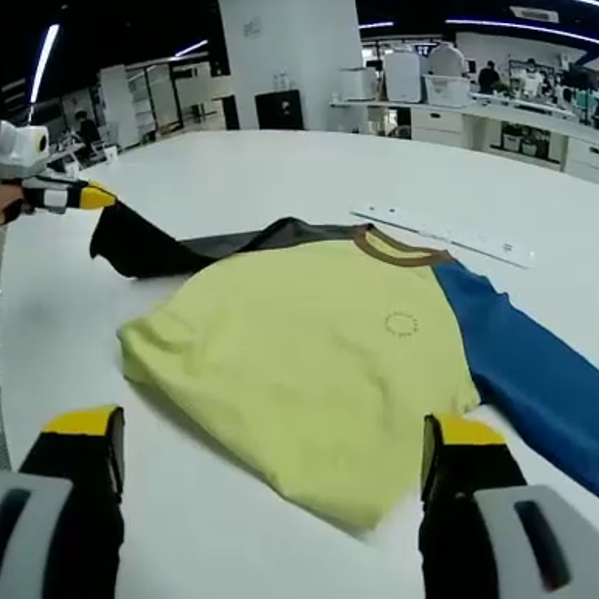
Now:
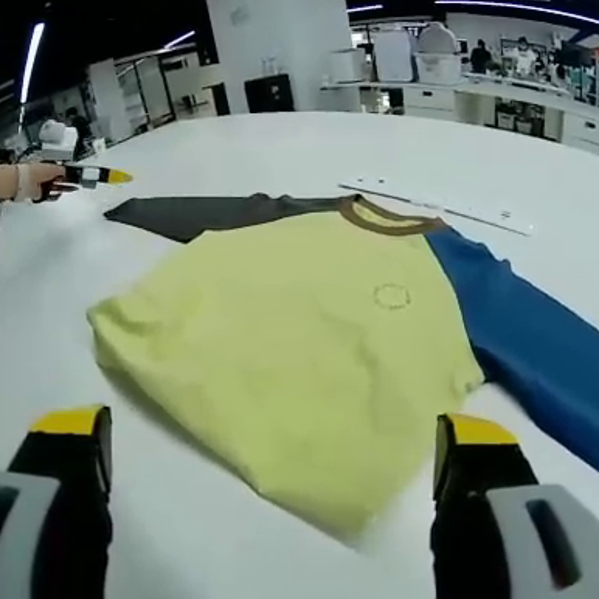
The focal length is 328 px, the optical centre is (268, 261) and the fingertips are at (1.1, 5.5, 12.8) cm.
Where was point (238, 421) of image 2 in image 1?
[263, 432]
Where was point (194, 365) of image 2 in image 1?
[221, 381]
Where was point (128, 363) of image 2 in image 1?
[159, 378]
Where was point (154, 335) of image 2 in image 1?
[185, 354]
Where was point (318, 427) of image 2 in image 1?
[336, 440]
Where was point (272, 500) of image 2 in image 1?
[295, 502]
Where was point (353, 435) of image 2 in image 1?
[365, 448]
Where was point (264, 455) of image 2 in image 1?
[287, 463]
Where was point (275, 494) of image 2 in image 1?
[298, 497]
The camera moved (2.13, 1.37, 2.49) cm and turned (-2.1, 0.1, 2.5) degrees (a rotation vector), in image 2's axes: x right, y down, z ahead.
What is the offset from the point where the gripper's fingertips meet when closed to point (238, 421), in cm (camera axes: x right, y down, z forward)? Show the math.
Match in image 1: (263, 432)
Lens distortion: too large to triangulate
Depth by eye ≈ 19.1 cm
Right of the camera ≈ -1.9 cm
Down from the camera ≈ 10.2 cm
From the fingertips = (right, down, depth) - fingertips = (-1.9, 10.2, 19.1) - (1.1, 5.5, 12.8) = (-3.0, 4.7, 6.3) cm
If I closed now, would that point be between the fingertips? no
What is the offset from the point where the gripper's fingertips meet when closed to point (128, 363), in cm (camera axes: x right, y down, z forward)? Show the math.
Match in image 1: (159, 378)
Lens distortion: too large to triangulate
Depth by eye ≈ 21.8 cm
Right of the camera ≈ -10.3 cm
Down from the camera ≈ 7.6 cm
From the fingertips = (right, down, depth) - fingertips = (-10.3, 7.6, 21.8) - (1.1, 5.5, 12.8) = (-11.4, 2.1, 9.0) cm
If I closed now, would that point be between the fingertips? no
